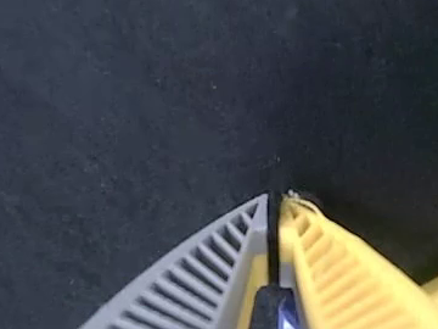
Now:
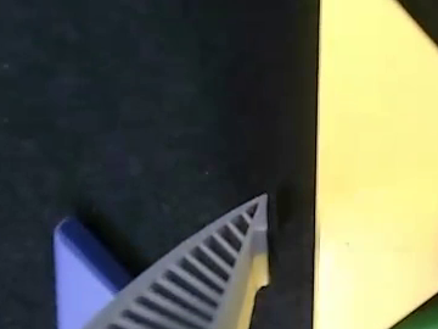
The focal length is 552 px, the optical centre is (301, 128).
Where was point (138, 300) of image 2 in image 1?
on the gripper
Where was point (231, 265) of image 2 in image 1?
on the gripper
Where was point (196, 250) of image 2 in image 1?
on the gripper
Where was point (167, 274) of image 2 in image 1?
on the gripper
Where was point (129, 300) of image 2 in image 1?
on the gripper
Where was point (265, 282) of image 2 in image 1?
on the gripper
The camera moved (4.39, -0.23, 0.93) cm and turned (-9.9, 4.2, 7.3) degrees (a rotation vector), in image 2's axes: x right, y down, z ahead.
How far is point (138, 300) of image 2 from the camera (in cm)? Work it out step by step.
Match in image 1: it moves with the camera, so can't triangulate
Depth by eye ≈ 9.2 cm
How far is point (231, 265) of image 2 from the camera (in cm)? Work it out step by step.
Match in image 1: it moves with the camera, so can't triangulate
Depth by eye ≈ 10.3 cm
